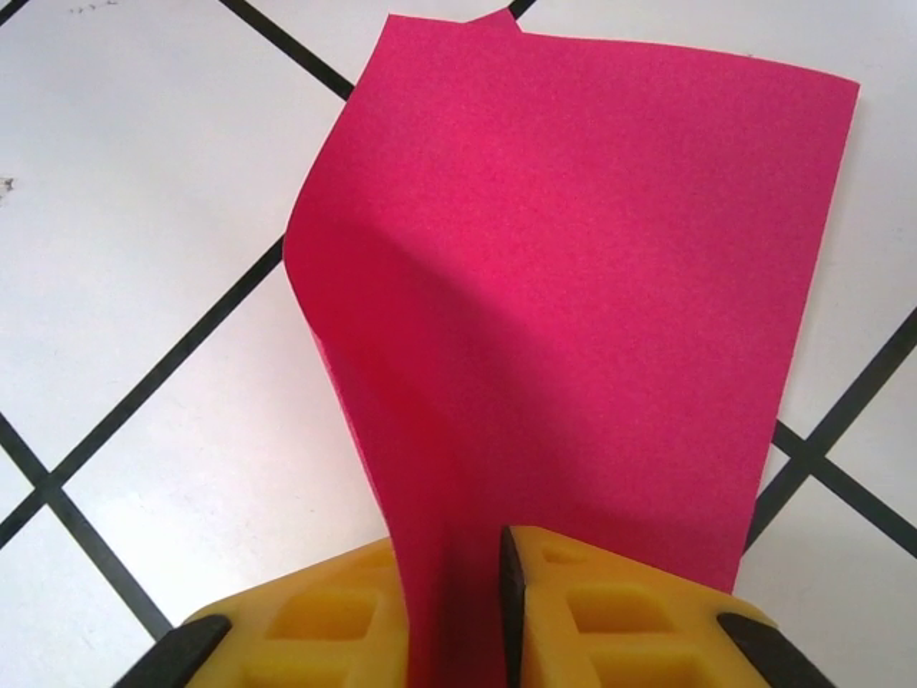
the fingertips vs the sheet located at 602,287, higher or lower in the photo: lower
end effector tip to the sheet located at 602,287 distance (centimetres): 5.3
